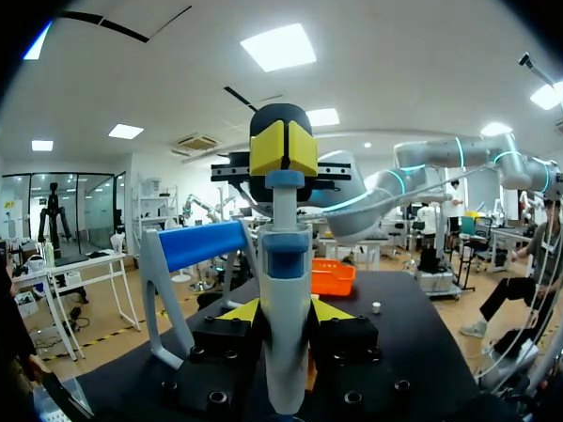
1. How far away from the viewer does the surface at column 405, row 95 sit? A rough figure will do. Answer in a sentence.
That's 2.1m.
2. Which is nearer in depth, the surface at column 390, row 131 or the surface at column 244, row 70? Tell me briefly.
Closer: the surface at column 244, row 70
3. Which one is closer up, the surface at column 290, row 375 or the surface at column 388, row 123? Tell me briefly.
The surface at column 290, row 375.
